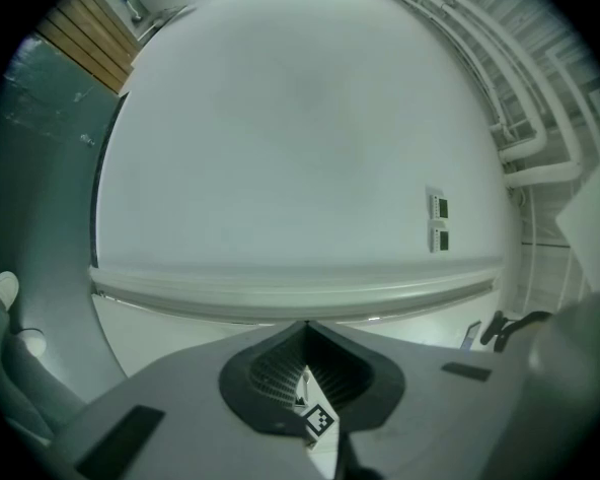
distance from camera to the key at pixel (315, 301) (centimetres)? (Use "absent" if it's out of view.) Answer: absent
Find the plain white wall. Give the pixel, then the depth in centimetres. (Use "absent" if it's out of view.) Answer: (303, 136), 38.3 cm
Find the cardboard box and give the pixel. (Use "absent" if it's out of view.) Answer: absent
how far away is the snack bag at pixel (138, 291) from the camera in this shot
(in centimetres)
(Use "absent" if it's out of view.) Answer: absent
